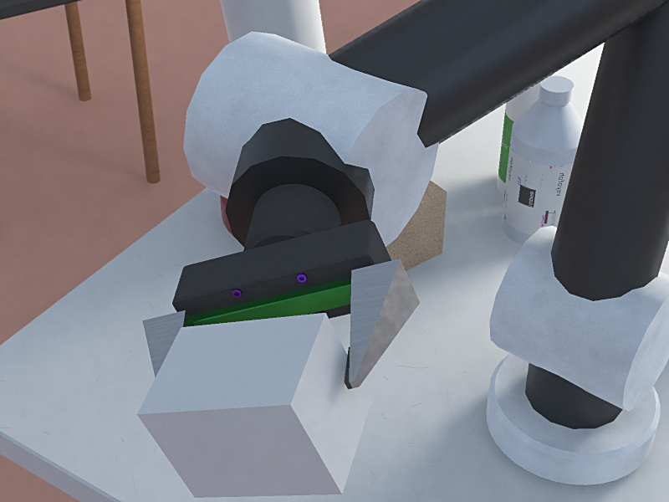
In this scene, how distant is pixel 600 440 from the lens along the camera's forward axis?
85.1 cm

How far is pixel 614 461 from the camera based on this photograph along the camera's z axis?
2.775ft

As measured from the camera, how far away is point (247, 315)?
0.549 m

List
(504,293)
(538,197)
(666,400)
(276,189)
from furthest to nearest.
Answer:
(538,197), (666,400), (504,293), (276,189)

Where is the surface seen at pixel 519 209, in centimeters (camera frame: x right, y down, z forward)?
(17.4, -3.9, 107.4)

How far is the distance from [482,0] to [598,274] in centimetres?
23.3

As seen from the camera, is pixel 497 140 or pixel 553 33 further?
pixel 497 140

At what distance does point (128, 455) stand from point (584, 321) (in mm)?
363

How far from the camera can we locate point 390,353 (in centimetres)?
97.5

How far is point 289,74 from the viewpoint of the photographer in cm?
62.3

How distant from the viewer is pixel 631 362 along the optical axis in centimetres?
77.4

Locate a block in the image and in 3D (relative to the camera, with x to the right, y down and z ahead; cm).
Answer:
(257, 408), at (-3.1, 6.3, 45.5)

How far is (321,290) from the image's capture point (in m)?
0.536

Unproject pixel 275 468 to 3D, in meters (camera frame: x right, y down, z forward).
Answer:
(-0.025, 0.091, 0.479)

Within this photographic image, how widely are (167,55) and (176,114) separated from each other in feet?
0.900

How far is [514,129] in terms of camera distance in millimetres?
1046

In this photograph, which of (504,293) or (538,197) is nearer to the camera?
(504,293)

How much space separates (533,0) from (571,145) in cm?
39.9
